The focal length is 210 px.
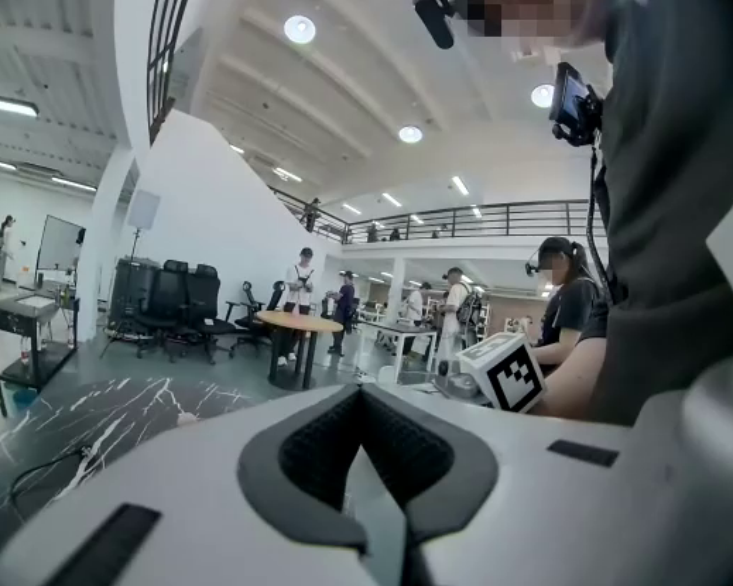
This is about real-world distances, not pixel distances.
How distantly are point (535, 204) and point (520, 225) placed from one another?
0.585 m

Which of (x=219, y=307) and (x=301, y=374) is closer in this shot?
(x=301, y=374)

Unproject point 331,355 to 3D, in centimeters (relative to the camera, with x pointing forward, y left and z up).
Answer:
(377.3, 63.4, -113.5)

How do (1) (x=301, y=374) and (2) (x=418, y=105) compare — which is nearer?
(1) (x=301, y=374)

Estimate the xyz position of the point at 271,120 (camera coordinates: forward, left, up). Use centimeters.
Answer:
(509.8, 291.7, 535.7)

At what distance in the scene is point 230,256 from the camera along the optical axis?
129.48 inches

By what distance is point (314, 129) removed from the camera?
5.450 m

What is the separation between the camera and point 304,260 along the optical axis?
309.9 cm

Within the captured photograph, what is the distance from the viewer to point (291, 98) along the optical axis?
13.695 feet

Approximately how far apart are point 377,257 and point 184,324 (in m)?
4.538

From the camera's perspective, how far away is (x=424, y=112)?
4377mm

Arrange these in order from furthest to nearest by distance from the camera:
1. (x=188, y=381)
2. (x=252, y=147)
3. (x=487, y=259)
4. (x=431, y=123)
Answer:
(x=252, y=147), (x=431, y=123), (x=487, y=259), (x=188, y=381)

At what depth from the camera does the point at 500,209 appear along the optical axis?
13.991 feet

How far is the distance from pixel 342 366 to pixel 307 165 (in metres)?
7.566

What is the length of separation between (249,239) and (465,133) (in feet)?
19.521

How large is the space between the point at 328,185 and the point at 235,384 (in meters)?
7.800

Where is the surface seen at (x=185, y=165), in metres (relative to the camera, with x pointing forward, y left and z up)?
(2.495, 2.981, 2.075)

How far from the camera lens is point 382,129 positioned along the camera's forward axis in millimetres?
5226

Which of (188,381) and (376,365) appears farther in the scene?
(376,365)

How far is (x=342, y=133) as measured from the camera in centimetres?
539.1

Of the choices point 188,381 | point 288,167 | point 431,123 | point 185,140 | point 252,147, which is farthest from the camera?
point 288,167

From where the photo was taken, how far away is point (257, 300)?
3721mm

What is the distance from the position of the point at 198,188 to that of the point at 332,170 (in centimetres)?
584.8
